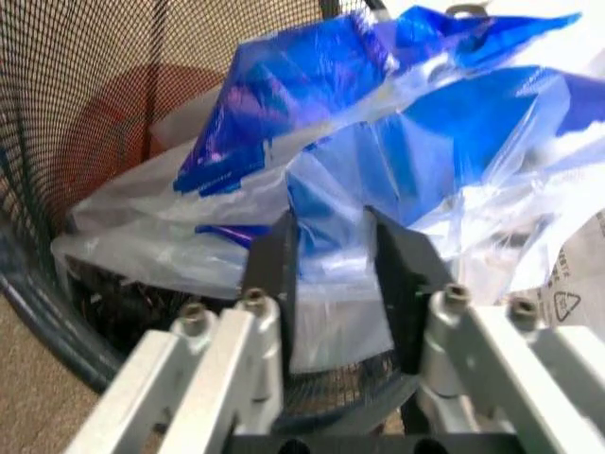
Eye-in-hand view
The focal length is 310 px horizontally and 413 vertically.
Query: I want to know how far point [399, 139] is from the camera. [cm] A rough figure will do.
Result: I'd say 14 centimeters.
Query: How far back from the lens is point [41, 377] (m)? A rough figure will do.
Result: About 0.26 meters.
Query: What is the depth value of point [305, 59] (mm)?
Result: The depth is 150 millimeters.
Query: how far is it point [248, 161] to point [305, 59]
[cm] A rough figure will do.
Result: Best guess: 5 centimeters.
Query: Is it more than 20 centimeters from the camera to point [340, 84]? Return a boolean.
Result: False
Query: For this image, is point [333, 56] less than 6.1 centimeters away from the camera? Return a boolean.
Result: False
